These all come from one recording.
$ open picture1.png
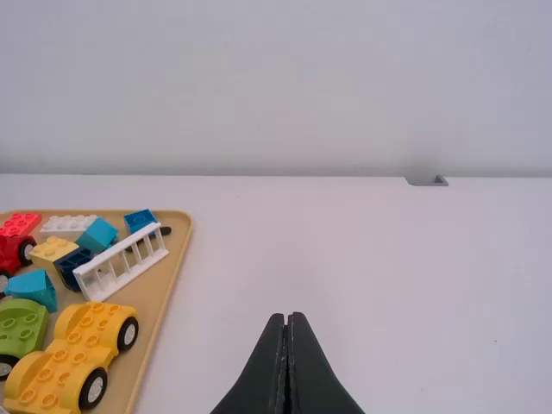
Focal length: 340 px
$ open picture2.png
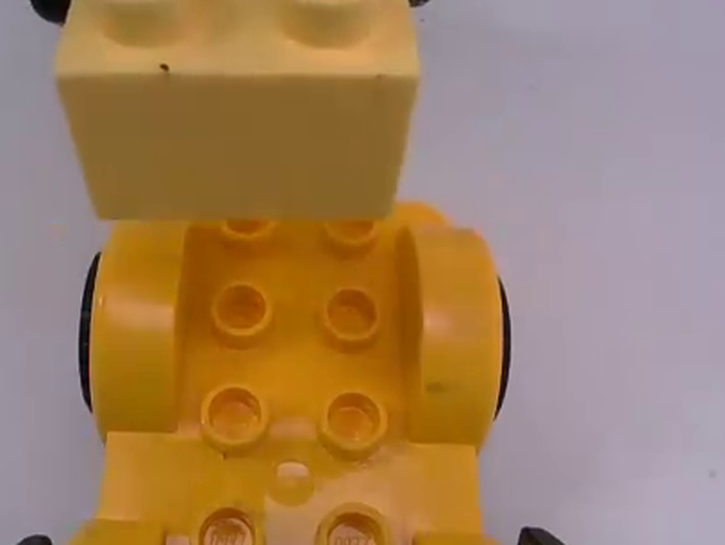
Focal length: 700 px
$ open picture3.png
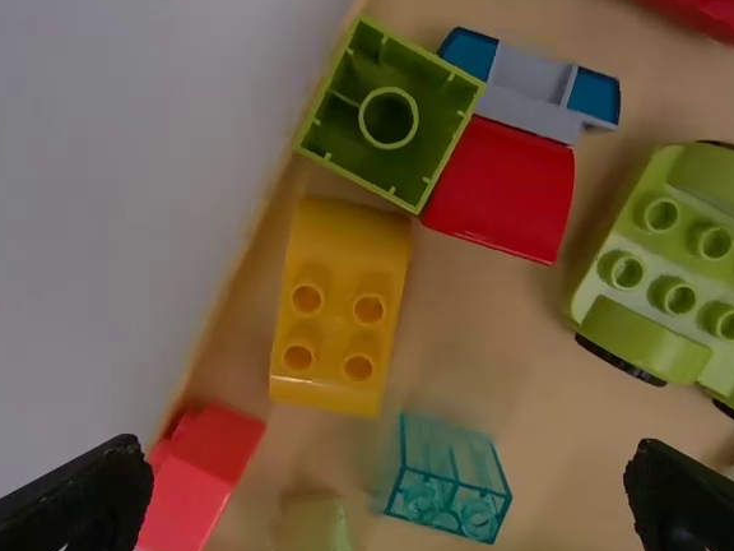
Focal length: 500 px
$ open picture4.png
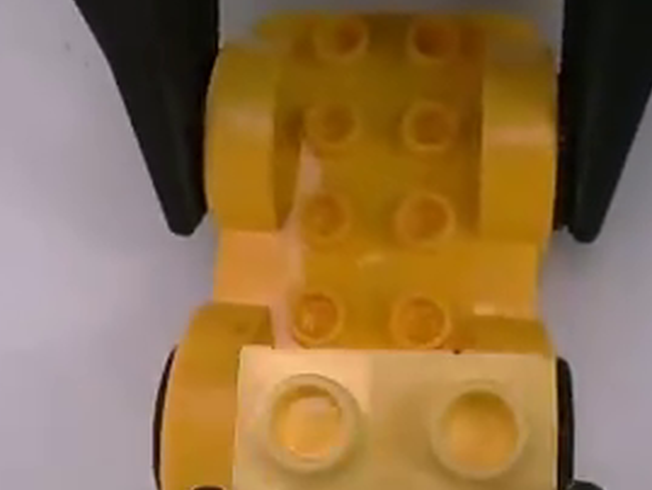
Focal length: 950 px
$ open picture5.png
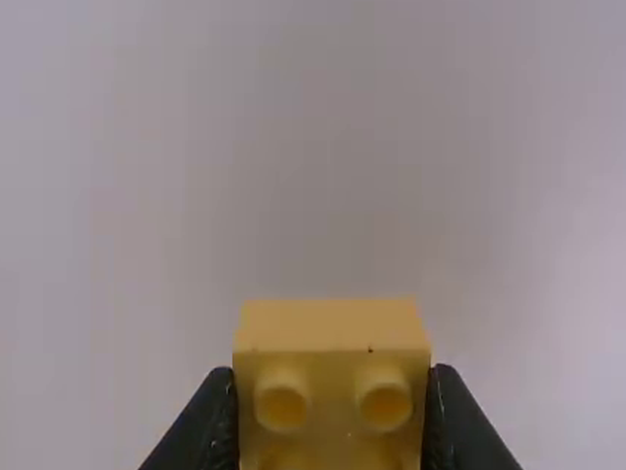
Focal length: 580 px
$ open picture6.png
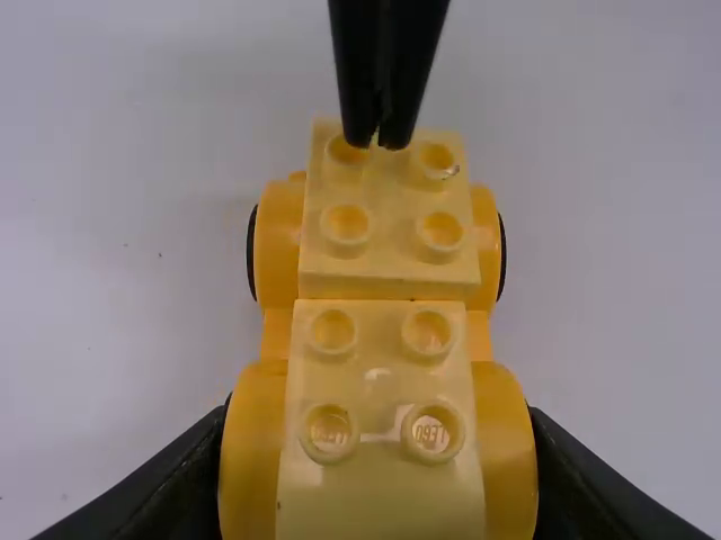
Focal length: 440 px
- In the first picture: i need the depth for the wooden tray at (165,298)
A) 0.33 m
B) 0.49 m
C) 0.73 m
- A) 0.33 m
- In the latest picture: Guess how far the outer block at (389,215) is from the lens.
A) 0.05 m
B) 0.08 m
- B) 0.08 m
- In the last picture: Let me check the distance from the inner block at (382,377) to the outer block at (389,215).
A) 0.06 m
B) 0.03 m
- B) 0.03 m
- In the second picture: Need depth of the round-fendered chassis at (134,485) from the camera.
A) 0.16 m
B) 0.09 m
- B) 0.09 m
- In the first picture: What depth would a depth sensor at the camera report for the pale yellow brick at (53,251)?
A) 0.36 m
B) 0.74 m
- A) 0.36 m
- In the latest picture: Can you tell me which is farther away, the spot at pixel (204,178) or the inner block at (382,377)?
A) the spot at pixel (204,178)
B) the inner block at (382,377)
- A) the spot at pixel (204,178)
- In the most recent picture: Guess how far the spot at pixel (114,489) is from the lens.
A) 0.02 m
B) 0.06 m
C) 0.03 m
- B) 0.06 m
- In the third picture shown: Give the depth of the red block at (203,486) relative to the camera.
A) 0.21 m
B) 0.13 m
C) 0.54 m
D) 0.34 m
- B) 0.13 m
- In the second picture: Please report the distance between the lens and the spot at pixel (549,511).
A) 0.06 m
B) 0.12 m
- B) 0.12 m
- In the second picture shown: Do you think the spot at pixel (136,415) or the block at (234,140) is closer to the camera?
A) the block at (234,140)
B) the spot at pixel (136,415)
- A) the block at (234,140)
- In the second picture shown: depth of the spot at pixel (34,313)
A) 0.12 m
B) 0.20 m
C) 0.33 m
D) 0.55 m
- A) 0.12 m
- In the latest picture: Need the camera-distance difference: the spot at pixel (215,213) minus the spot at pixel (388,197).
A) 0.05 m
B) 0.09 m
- A) 0.05 m
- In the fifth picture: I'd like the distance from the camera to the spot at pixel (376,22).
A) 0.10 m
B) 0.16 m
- B) 0.16 m
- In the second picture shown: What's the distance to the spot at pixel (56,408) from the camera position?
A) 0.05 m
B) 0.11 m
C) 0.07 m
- B) 0.11 m
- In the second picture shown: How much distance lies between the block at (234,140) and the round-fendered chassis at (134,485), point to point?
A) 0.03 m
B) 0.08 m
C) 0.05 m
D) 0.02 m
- C) 0.05 m
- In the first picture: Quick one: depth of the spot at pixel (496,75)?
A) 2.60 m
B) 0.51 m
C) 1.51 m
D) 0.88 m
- B) 0.51 m
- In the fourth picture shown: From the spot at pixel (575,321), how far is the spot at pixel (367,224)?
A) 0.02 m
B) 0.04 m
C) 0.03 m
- B) 0.04 m
